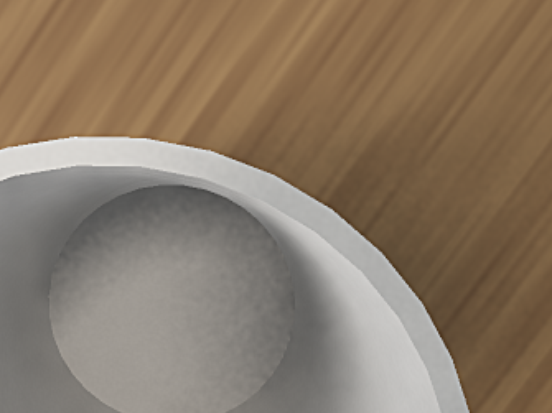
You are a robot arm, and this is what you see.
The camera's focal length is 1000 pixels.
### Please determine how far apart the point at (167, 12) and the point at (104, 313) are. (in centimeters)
6.4 centimeters

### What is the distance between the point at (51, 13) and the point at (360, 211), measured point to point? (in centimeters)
7.5 centimeters

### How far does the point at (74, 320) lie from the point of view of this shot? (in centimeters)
20.9 centimeters

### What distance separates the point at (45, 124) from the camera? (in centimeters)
20.8 centimeters

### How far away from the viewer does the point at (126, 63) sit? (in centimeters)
20.7 centimeters

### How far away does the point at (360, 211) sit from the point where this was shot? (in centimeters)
21.3 centimeters

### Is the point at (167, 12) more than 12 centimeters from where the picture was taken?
yes

